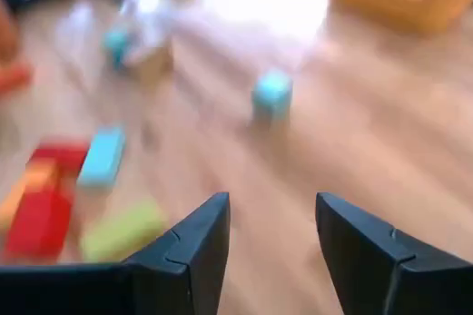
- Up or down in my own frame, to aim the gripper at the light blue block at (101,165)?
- down
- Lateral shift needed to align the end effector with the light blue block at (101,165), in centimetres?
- left 15.4 cm
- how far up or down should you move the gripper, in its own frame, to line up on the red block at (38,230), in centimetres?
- down 8.6 cm
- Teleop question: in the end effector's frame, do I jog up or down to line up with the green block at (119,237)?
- down
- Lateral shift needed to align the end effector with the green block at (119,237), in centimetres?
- left 11.8 cm
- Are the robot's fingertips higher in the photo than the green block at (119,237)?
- yes
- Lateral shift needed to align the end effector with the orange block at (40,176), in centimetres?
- left 21.4 cm
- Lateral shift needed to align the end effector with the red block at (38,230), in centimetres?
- left 18.2 cm
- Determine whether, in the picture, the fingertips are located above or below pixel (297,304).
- above
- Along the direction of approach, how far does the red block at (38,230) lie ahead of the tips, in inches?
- 4.1 in
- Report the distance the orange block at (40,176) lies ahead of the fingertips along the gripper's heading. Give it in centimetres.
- 16.2 cm
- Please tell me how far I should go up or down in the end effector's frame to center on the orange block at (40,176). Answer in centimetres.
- down 6.6 cm
